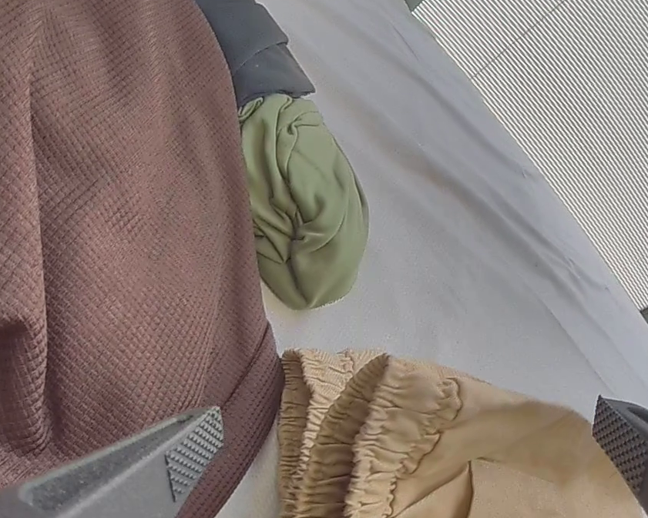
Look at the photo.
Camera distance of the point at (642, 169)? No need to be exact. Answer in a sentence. Seen from the camera, the point at (642, 169) lies at a depth of 37 inches.
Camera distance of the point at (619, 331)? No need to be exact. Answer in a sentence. Seen from the camera, the point at (619, 331) lies at a depth of 27 inches.
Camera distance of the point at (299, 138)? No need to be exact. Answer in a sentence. Seen from the camera, the point at (299, 138) lies at a depth of 9 inches.
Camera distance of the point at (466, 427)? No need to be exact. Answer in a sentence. Seen from the camera, the point at (466, 427) lies at a depth of 5 inches.
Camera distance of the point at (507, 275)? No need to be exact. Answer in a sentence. Seen from the camera, the point at (507, 275) lies at a depth of 16 inches.
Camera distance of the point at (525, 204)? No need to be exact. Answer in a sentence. Seen from the camera, the point at (525, 204) lies at a depth of 25 inches.
